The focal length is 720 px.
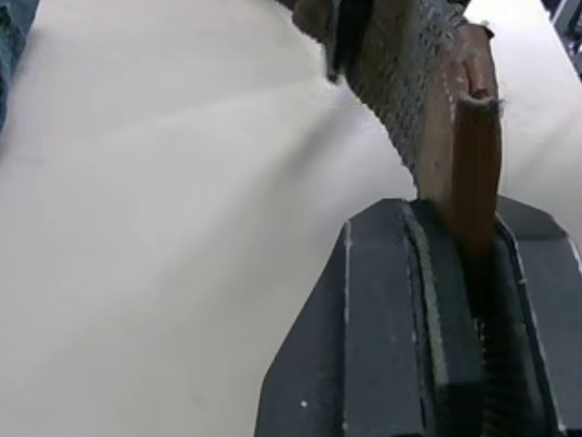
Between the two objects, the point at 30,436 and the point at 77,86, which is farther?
the point at 77,86

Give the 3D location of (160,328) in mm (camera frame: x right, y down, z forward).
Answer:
(-36, 31, 207)

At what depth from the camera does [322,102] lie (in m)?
0.318

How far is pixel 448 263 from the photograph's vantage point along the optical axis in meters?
0.071

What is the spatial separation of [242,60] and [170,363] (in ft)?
0.564

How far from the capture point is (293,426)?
0.061m

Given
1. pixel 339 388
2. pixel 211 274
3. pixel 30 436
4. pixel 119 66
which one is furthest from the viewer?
pixel 119 66

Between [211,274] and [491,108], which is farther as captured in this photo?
[211,274]

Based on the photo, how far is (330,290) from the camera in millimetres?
70

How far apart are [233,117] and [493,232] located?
22.9cm

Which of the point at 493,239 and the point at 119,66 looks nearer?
the point at 493,239

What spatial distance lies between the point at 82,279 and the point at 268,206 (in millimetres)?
70

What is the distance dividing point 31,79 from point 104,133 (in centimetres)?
4.0

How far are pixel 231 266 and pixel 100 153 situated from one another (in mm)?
66

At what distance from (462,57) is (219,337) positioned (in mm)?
147

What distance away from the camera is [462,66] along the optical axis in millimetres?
76

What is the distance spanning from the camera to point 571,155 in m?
0.346

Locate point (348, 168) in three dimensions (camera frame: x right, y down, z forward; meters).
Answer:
(0.023, -0.020, 0.285)

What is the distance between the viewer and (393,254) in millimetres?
72

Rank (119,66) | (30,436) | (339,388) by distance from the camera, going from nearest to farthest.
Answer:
(339,388) < (30,436) < (119,66)

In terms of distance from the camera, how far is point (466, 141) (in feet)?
0.232

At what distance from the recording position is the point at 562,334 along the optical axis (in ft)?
0.202

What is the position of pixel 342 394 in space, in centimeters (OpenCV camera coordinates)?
(0.5, 1.5, 6.1)
